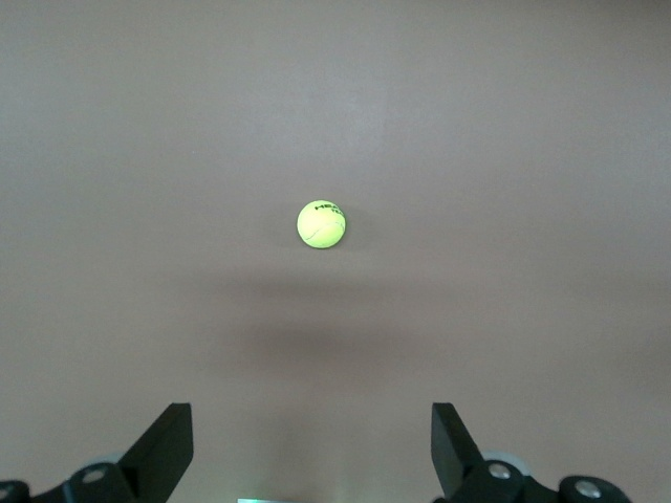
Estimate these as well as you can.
Determine the axial distance between the fingertips and the yellow-green tennis ball located at column 320, row 224.
38.1 centimetres
